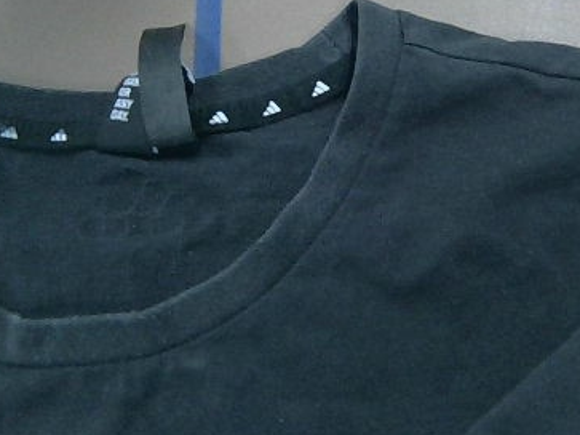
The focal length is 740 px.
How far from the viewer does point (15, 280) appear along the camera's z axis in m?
0.264

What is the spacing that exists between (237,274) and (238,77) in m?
0.071

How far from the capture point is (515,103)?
249 millimetres

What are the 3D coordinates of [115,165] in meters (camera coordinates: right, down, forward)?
(-0.061, -0.019, 0.268)

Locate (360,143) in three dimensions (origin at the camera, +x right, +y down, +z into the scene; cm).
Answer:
(2.4, -2.6, 25.6)

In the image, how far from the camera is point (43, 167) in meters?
0.273

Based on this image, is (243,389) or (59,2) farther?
(59,2)

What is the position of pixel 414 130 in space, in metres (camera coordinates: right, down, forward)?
(0.043, -0.030, 0.254)

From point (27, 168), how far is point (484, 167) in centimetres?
16.2

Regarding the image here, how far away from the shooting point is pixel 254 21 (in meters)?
0.279

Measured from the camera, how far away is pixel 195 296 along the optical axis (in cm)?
25.1

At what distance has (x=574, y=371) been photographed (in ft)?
0.710

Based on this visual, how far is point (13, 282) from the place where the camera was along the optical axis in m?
0.264

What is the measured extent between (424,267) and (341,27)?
0.093m

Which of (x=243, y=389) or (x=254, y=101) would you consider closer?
(x=243, y=389)

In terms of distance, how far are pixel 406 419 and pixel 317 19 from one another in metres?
0.147

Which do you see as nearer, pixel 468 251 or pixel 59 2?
pixel 468 251

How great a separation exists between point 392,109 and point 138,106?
0.088m

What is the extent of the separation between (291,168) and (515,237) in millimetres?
81

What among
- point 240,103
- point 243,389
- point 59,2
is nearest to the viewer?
point 243,389

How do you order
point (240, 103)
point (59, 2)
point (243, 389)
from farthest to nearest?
point (59, 2)
point (240, 103)
point (243, 389)

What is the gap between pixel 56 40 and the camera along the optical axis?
28.8cm

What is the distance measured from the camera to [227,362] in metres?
0.246
